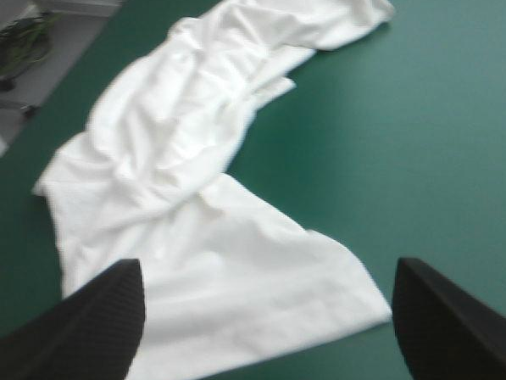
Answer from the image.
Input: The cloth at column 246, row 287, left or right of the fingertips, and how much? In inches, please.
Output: 0.6 inches to the left.
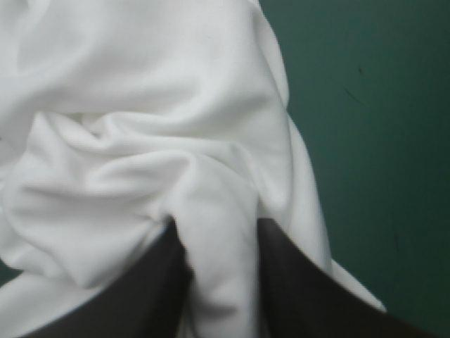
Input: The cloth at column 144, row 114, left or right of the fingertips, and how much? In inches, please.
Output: 1.1 inches to the left.
